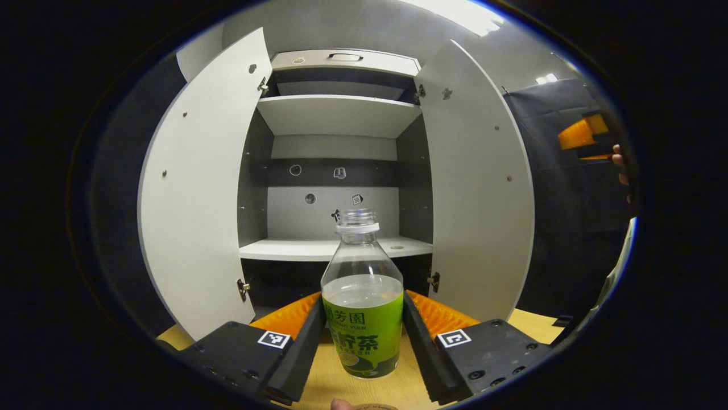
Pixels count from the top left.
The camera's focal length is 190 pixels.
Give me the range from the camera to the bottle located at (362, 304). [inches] Roughly 3.9 in from the viewpoint.
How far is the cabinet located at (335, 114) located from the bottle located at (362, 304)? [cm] 57.8 cm or so.
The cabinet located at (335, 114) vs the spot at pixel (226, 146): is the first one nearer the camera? No
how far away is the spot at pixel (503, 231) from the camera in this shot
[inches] It's 8.6 in away.
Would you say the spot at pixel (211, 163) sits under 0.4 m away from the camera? Yes
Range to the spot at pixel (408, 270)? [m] Looks like 0.539 m.
